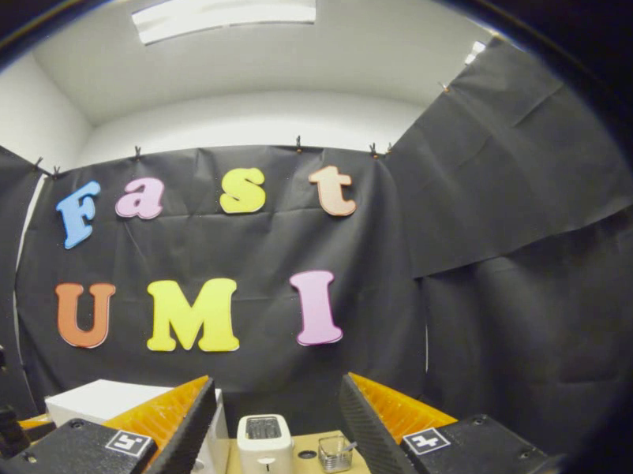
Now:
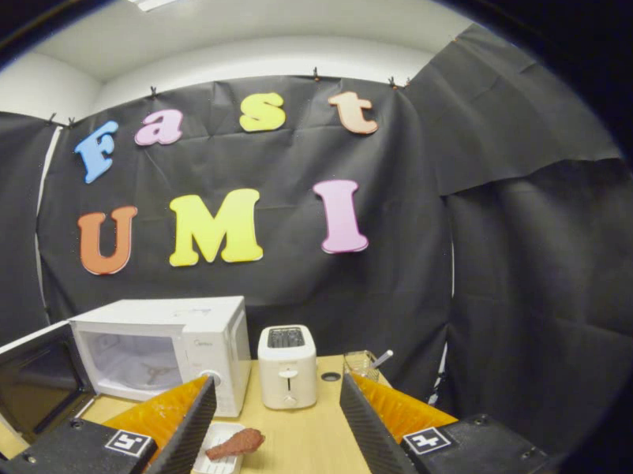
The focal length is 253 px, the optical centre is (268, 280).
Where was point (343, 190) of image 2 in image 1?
[319, 281]
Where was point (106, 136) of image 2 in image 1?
[87, 198]
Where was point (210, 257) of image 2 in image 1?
[187, 345]
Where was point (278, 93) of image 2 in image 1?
[259, 168]
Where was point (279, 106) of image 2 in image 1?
[260, 184]
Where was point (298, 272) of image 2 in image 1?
[274, 362]
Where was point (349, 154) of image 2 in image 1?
[326, 239]
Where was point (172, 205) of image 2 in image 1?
[150, 289]
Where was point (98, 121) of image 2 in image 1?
[81, 178]
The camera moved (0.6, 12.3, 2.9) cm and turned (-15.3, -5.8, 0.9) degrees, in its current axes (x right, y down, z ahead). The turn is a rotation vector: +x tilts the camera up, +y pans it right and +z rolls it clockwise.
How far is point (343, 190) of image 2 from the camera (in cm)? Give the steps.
Same point in image 1: (319, 281)
Lens distortion: too large to triangulate
Depth: about 82.5 cm
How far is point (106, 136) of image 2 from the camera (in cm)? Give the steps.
Same point in image 1: (87, 198)
Lens distortion: too large to triangulate
Depth: about 80.0 cm
